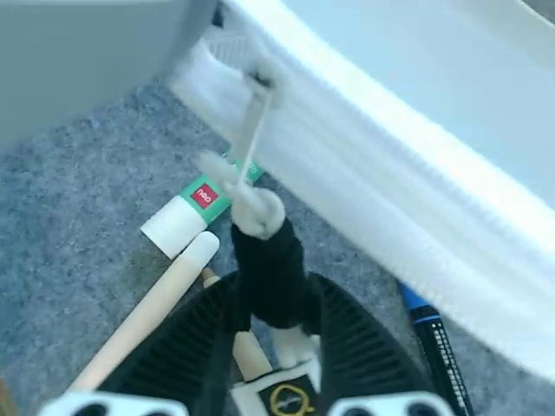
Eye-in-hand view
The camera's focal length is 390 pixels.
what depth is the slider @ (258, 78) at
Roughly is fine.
In camera coordinates, the slider @ (258, 78) has a depth of 8 centimetres.
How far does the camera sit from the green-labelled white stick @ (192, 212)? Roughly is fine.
The camera is separated from the green-labelled white stick @ (192, 212) by 16 centimetres.
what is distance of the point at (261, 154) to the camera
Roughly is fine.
Measured from the camera, the point at (261, 154) is 8 centimetres away.
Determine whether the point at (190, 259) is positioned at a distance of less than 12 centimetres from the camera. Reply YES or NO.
NO
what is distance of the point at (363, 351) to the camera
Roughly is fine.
The z-distance from the camera to the point at (363, 351) is 9 centimetres.
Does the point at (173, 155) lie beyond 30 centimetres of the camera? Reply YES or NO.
NO
